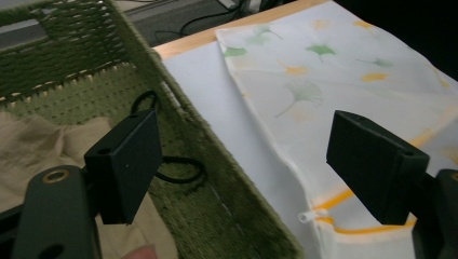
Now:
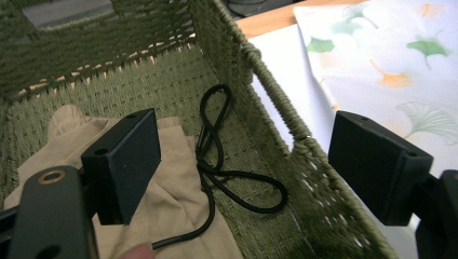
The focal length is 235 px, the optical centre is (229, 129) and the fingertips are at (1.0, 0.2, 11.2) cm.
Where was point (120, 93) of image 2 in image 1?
[59, 106]
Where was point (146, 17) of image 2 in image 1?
[79, 41]
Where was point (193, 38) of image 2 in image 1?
[126, 57]
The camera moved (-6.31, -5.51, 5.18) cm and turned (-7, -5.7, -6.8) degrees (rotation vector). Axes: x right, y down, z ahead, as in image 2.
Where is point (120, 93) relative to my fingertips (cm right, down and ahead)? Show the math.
Same point in image 1: (59, 106)
Lens distortion: small
With the camera's turn undone = (59, 106) rotated by (7, 5.7, 6.8) degrees = (94, 61)
Disparity in y = 61 - 93 = -32 px
Pixels from centre = 61 - 129 = -68 px
Depth = (focal length × move down - pixels from centre × move ahead) / disparity = (235 × (-5.51) - (-68) × 5.18) / (-32) = (-1294.85 - (-352.24)) / (-32) = -942.61 / (-32) = 29.5 cm
Right of the camera = (x - centre x) × depth / focal length = (120 - 229) × 29.5 / 235 = -13.7 cm
Down from the camera = (y - centre y) × depth / focal length = (93 - 129) × 29.5 / 235 = -4.5 cm
Offset = (right, down, depth) - fingertips = (-13.7, -4.5, 29.5) - (1.0, 0.2, 11.2) = (-14.7, -4.7, 18.3) cm
Between the fingers? no
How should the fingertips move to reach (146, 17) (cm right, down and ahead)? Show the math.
Same point in image 1: (79, 41)
Lens distortion: small
With the camera's turn undone = (79, 41) rotated by (7, 5.7, 6.8) degrees = (115, -4)
Disparity in x = 115 - 146 = -31 px
Pixels from centre = 115 - 229 = -114 px
Depth = (focal length × move right - pixels from centre × move ahead) / disparity = (235 × (-6.31) - (-114) × 5.18) / (-31) = (-1482.85 - (-590.52)) / (-31) = -892.33 / (-31) = 28.8 cm
Right of the camera = (x - centre x) × depth / focal length = (146 - 229) × 28.8 / 235 = -10.2 cm
Down from the camera = (y - centre y) × depth / focal length = (17 - 129) × 28.8 / 235 = -13.7 cm
Offset = (right, down, depth) - fingertips = (-10.2, -13.7, 28.8) - (1.0, 0.2, 11.2) = (-11.2, -13.9, 17.6) cm
Between the fingers? no
